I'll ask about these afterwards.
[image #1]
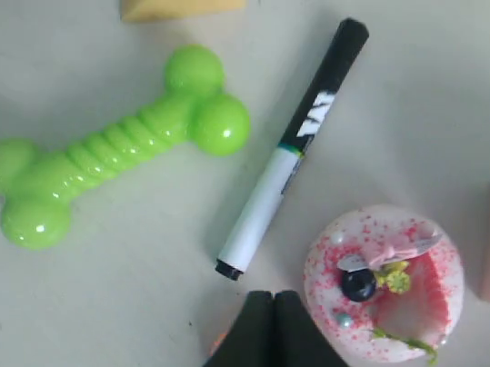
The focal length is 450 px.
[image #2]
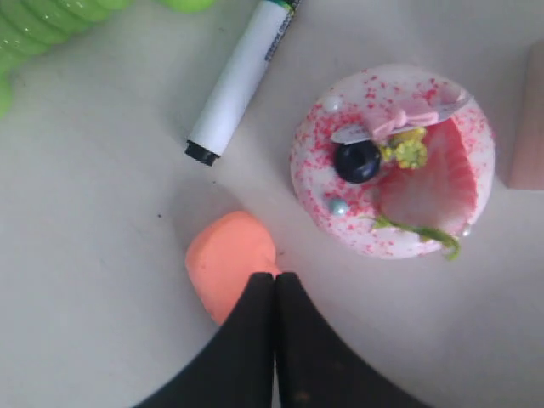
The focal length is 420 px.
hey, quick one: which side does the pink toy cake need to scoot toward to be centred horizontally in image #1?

left

